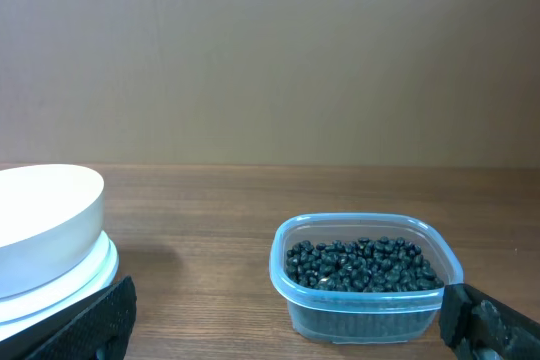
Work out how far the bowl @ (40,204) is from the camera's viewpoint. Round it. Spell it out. Thirty-seven centimetres.
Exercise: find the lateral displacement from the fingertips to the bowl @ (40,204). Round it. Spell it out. Left twenty-nine centimetres.
